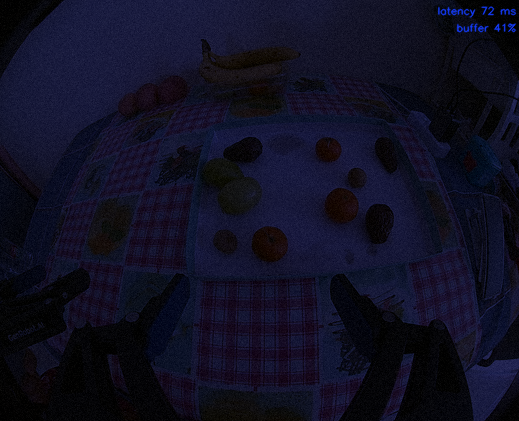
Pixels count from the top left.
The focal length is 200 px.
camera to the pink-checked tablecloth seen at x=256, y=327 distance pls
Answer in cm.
18 cm
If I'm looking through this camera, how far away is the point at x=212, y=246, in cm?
23 cm
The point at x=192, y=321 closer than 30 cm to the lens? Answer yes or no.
yes
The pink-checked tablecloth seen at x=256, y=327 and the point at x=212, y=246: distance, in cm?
10 cm
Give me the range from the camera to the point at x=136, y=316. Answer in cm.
7 cm
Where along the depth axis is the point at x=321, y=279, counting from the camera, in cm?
20 cm
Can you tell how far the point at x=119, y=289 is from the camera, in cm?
21 cm
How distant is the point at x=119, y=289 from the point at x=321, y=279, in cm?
26 cm
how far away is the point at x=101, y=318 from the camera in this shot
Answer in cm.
19 cm
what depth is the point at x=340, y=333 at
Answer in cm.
17 cm
